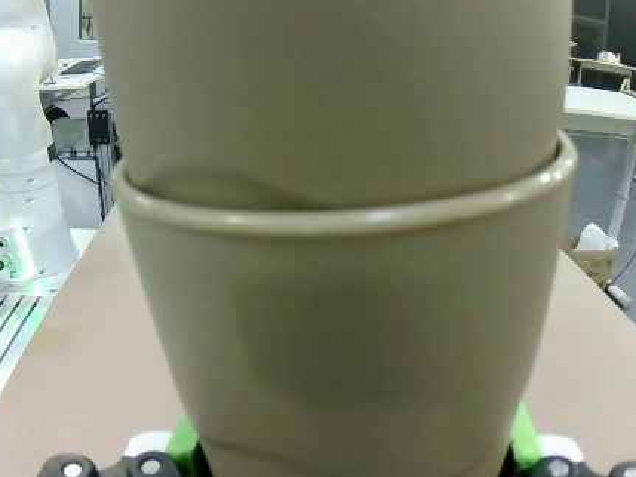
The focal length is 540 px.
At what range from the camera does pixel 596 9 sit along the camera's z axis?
5.713m

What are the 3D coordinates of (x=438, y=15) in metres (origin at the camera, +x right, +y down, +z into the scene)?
(0.013, -0.023, 0.051)

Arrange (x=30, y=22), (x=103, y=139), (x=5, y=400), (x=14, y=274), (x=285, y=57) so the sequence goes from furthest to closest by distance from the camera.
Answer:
(x=103, y=139) > (x=14, y=274) > (x=30, y=22) > (x=5, y=400) > (x=285, y=57)

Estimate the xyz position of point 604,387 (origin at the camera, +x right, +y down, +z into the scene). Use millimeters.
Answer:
(253, 134, 411)

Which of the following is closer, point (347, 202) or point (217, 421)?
point (347, 202)

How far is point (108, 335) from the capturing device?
0.461 meters

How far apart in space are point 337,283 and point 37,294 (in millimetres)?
827

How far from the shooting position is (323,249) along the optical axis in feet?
0.198

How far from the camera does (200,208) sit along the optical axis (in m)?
0.065

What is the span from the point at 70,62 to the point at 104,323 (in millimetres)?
2972

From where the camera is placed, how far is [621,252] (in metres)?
2.716

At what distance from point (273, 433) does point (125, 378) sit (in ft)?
1.236

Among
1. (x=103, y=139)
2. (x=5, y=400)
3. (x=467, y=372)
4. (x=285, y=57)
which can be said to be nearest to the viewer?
(x=285, y=57)

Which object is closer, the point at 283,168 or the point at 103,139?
the point at 283,168

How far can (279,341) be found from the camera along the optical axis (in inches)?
2.71

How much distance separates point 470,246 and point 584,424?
15.54 inches

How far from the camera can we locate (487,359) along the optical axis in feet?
0.245

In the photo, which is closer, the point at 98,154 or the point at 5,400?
the point at 5,400

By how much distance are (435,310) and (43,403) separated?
40.5 centimetres

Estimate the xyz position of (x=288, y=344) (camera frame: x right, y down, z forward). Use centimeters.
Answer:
(-0.4, 1.4, 6.9)

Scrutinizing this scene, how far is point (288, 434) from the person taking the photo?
7.9cm

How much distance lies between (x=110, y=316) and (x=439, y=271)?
48.6 centimetres

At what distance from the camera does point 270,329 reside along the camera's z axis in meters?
0.068
